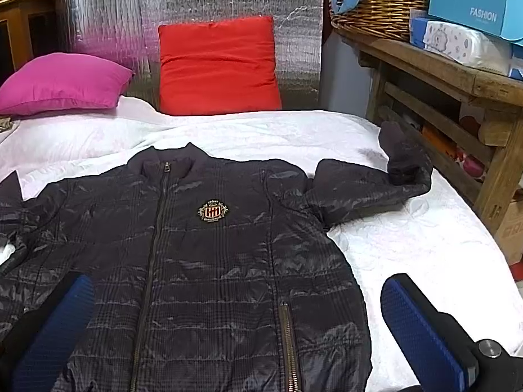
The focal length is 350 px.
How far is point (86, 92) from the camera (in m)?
0.811
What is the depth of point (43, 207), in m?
0.528
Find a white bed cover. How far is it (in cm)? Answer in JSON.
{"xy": [477, 281], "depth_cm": 41.9}
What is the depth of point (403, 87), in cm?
115.4
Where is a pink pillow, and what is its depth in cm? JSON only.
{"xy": [58, 80], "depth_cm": 81.3}
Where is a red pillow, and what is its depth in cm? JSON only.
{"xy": [217, 68], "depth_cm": 109.8}
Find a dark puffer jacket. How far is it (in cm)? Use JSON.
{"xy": [217, 373], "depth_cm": 31.8}
